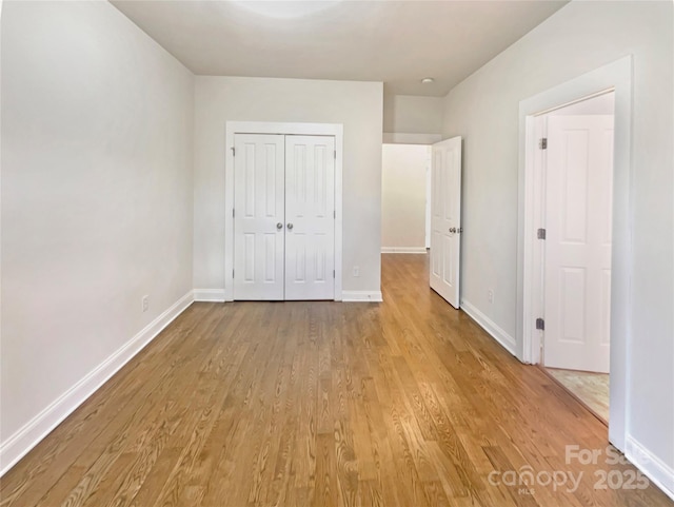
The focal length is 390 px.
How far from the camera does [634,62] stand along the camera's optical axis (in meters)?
1.95

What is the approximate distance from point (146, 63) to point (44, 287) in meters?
2.18

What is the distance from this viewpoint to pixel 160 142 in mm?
3664

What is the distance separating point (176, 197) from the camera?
13.5ft

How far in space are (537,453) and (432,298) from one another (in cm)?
313

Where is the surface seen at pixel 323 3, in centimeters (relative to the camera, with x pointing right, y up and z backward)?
(-9, 172, -269)

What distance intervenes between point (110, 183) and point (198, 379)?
1.53 metres

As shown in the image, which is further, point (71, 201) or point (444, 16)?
point (444, 16)

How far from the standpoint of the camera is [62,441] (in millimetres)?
2064

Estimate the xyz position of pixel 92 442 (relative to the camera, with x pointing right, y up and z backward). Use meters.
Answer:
(-1.29, -0.99, -2.06)

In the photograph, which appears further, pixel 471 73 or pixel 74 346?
pixel 471 73

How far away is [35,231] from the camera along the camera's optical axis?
6.72 feet

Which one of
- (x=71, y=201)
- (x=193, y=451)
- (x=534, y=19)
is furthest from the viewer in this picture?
(x=534, y=19)

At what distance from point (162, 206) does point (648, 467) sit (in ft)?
13.0

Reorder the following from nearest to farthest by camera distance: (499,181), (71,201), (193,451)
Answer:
(193,451), (71,201), (499,181)

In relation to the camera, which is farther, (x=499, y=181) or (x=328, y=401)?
(x=499, y=181)

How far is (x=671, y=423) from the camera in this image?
5.67 ft

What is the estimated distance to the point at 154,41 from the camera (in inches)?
136

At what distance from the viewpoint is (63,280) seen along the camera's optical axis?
2285 mm

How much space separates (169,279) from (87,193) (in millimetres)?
1586

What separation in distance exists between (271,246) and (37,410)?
296 cm

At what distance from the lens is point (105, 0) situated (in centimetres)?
268

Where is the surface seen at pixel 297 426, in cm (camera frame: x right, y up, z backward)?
(-22, -98, -220)
